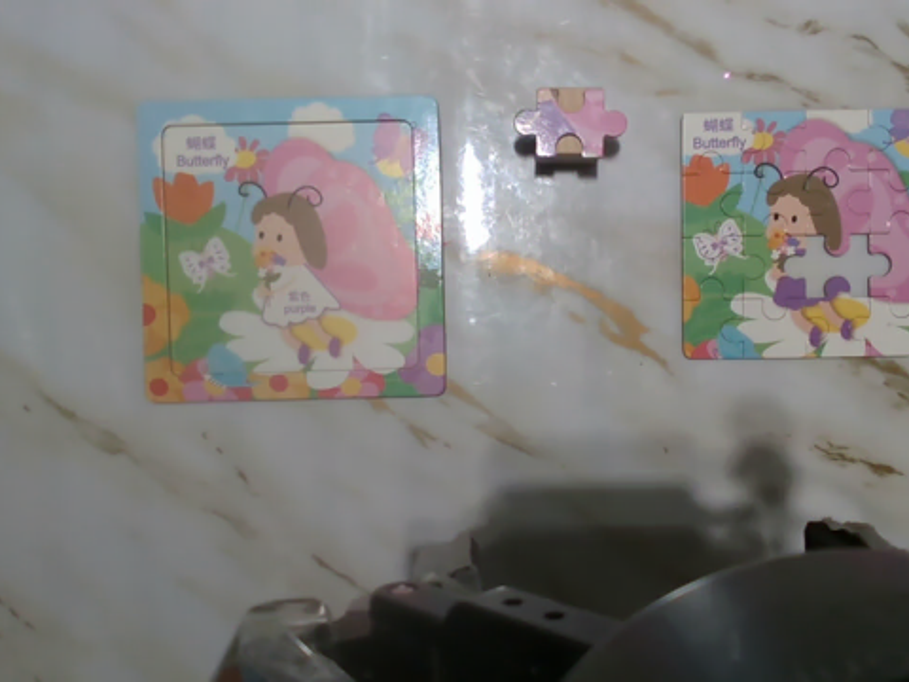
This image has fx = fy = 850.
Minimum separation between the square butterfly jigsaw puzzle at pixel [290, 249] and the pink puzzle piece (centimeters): 4.2 cm
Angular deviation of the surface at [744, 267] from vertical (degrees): 88 degrees
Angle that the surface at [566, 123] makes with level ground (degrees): 2 degrees
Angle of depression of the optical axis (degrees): 88 degrees
